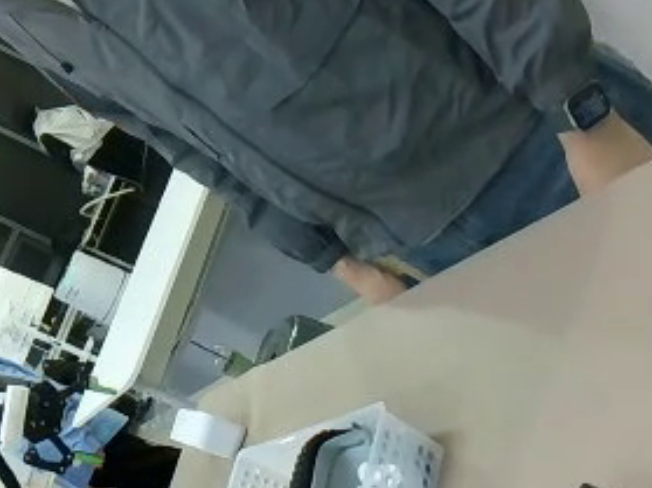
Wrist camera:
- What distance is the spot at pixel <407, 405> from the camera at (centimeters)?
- 78 centimeters
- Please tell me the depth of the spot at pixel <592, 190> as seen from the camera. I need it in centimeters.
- 72 centimeters
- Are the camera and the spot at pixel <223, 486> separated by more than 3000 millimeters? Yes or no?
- no
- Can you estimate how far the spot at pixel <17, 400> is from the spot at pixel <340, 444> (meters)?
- 0.45 meters
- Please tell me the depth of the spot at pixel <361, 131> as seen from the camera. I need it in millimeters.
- 764 millimeters
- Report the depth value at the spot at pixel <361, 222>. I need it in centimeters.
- 89 centimeters
